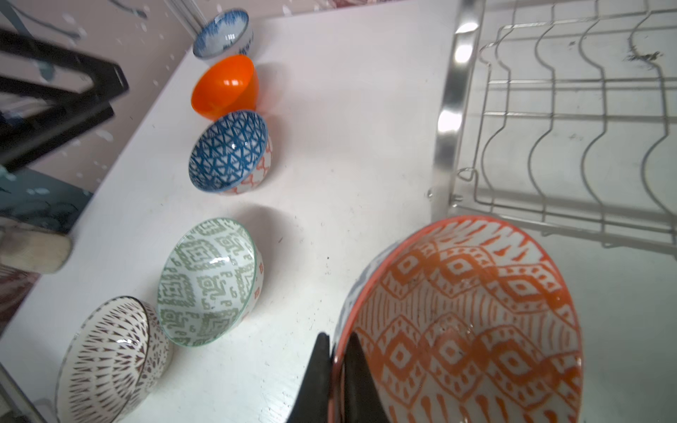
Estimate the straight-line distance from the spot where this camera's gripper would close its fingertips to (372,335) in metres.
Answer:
0.031

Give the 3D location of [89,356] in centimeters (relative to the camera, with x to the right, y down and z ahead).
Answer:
(-27.5, 15.4, 26.3)

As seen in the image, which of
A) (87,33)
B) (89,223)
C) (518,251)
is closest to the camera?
(518,251)

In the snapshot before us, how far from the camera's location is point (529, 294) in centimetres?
11.7

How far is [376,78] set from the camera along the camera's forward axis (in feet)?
1.150

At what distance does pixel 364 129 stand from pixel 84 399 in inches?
16.53

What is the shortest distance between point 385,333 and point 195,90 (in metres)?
0.434

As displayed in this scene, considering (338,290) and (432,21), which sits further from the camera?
(432,21)

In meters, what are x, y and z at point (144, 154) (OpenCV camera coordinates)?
(-0.371, -0.096, 0.456)

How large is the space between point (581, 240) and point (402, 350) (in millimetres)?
201

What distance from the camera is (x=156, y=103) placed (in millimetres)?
517

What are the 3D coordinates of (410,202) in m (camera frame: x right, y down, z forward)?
(0.081, -0.006, 0.264)

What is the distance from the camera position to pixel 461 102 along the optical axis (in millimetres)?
126

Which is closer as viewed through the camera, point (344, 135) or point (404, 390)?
point (404, 390)

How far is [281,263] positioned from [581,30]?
0.441 m

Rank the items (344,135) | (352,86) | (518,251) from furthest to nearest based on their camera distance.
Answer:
(352,86) > (344,135) > (518,251)

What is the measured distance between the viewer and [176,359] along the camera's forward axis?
276mm

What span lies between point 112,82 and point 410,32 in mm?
382

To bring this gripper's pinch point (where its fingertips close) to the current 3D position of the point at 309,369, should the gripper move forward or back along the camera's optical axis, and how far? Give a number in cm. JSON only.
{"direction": "back", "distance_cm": 2.0}

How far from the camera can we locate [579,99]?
25.2cm

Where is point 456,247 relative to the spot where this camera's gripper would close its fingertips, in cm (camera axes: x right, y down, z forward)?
(6.0, -3.2, 2.4)

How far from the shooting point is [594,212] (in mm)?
211

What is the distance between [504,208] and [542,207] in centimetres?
3.0

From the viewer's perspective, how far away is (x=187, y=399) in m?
0.254

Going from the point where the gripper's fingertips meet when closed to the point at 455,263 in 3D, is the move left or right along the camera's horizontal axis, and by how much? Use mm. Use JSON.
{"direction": "right", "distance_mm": 63}

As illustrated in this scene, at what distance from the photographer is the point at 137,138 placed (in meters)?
0.486

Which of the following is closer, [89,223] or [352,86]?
[352,86]
